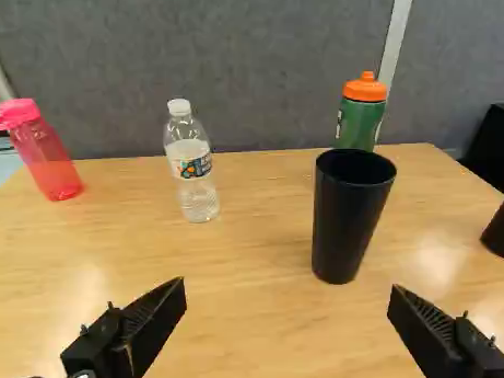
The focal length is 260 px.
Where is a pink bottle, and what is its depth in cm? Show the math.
Pixel: (39, 152)
Edge pixels: (23, 162), (56, 135)
Size in pixels = √((56 - 23)² + (162 - 135)²) = 43 px
Real size ≈ 7.2 cm
Distance from the camera = focal length · real size / size in pixels = 260 · 7.2 / 43 = 43.5 cm
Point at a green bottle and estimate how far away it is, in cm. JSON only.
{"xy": [361, 122], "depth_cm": 42.4}
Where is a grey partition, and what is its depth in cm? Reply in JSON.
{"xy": [190, 44], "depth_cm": 53.8}
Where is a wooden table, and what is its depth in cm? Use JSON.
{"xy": [256, 371], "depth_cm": 27.6}
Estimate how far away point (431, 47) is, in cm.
62.4
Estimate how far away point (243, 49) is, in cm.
56.0
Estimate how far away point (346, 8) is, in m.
0.546
